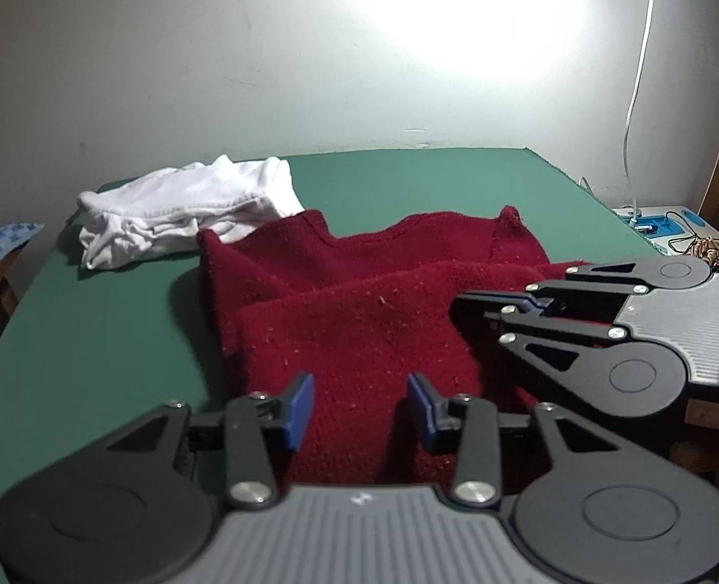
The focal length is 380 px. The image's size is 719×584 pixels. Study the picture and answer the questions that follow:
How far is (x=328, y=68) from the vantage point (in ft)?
1.673

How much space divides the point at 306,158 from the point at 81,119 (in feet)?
1.258

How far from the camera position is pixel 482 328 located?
194mm

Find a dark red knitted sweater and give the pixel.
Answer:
(353, 305)

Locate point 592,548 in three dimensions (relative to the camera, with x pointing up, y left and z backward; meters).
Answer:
(-0.040, -0.036, -0.041)

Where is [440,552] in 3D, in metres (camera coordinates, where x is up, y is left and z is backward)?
(-0.038, -0.012, -0.046)

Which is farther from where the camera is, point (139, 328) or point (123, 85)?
point (123, 85)

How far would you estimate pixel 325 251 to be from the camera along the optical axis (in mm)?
334

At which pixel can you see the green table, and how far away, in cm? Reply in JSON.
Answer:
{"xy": [96, 331], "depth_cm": 26.0}

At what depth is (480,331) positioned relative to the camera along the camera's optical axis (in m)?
0.193

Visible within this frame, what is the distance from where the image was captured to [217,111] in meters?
0.508

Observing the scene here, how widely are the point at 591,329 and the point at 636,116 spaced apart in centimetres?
87.8

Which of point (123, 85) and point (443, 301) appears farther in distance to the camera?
point (123, 85)

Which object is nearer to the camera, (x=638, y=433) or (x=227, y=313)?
(x=638, y=433)

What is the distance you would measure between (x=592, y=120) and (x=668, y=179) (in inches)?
16.29

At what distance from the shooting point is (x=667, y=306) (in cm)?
12.5

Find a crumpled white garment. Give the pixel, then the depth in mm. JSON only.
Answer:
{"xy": [184, 213], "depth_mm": 337}

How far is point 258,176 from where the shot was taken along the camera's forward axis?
1.269ft

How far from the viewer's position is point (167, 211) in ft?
1.104

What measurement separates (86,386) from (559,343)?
290mm
